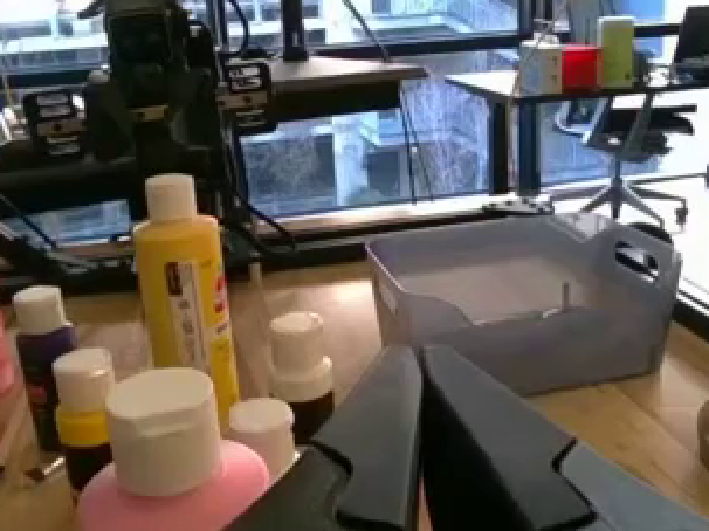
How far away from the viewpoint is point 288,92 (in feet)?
3.93

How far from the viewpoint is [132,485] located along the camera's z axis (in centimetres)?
18.8

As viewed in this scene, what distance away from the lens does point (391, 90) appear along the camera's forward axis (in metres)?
1.24

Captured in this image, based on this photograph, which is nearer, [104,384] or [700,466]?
[104,384]

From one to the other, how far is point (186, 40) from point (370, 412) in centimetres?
55.0

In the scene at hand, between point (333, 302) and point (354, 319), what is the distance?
45 mm

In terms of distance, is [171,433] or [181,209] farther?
[181,209]

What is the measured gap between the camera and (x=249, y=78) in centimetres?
58.5

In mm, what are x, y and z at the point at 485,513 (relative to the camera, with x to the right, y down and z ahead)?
(13, 24, 74)

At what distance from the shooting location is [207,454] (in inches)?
7.49

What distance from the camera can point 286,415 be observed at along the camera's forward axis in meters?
0.30

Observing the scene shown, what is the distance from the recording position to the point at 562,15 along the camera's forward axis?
10.494 feet

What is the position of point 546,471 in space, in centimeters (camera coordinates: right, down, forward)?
(1.7, 1.9, 6.9)

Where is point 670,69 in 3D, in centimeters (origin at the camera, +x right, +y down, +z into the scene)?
(113.5, -70.7, 270.0)

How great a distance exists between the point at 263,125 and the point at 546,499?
56.1 centimetres

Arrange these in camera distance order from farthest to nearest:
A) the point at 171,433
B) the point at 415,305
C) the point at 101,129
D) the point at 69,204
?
the point at 69,204, the point at 101,129, the point at 415,305, the point at 171,433

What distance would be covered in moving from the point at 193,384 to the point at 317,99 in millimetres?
1063

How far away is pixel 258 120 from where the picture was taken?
1.972 feet

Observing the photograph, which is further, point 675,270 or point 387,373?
point 675,270

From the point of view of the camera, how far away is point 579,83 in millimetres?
2469

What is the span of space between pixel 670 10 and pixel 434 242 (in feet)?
11.66

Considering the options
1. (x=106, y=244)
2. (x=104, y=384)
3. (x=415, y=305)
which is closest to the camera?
(x=104, y=384)

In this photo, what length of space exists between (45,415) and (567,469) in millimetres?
456
